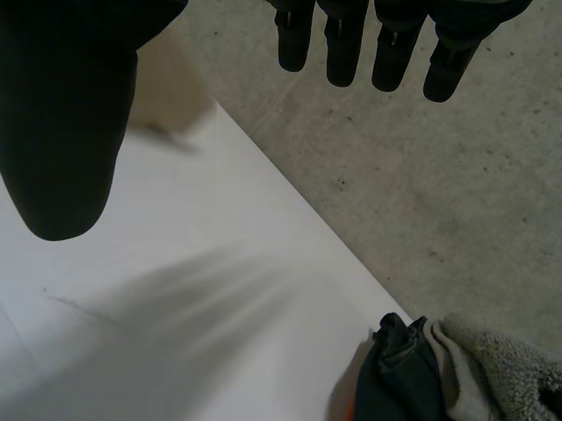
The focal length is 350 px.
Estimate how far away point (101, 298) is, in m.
0.223
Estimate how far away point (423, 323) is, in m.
0.373
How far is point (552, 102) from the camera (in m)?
0.511
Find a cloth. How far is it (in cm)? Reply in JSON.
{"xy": [469, 401], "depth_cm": 21.5}
